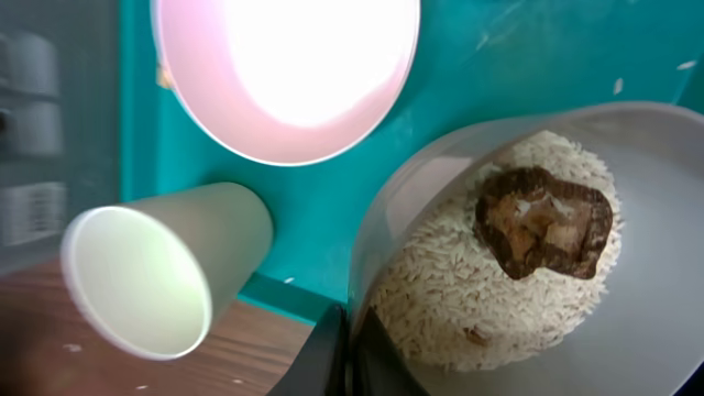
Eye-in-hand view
Q: If you measured straight from the spot at x=618, y=61 to the spot at x=246, y=81 with a ruler, what would you get (millimeters)? Roughly is fine.
A: 183mm
Q: If you measured straight from the spot at x=216, y=53 to the spot at x=184, y=366 with a ruler, what would you get (millimeters)? Roughly is fine.
A: 254mm
Q: If you measured straight from the spot at x=271, y=343 to the spot at x=197, y=134 with a ruler, what would you get (millimeters)? Roughly is fine.
A: 159mm
Q: Distance of the spot at x=197, y=134 from the lens (millimeters)? Roughly is fine.
A: 227mm
Q: Is it more than 160mm from the camera to the spot at x=271, y=343? Write 1 for yes and 0 for no.
A: 1
Q: In this picture, how far from the camera is the spot at x=618, y=61 (millimeters)? Roughly is fine.
A: 160mm
Q: How far off is the spot at x=216, y=53 from whoever took this picture (millimeters)? Roughly is fine.
A: 186mm
